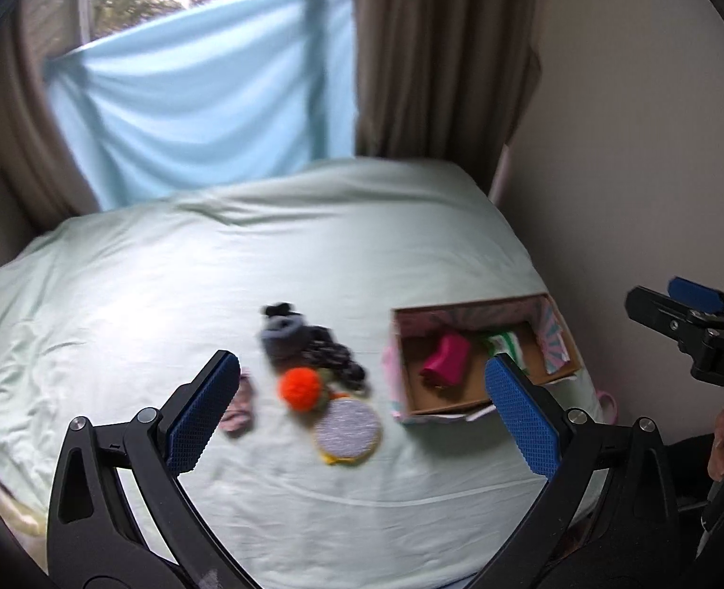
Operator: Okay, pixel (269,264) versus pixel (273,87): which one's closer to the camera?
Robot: pixel (269,264)
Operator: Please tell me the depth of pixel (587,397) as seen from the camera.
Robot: 43.9 cm
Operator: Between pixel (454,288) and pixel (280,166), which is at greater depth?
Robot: pixel (280,166)
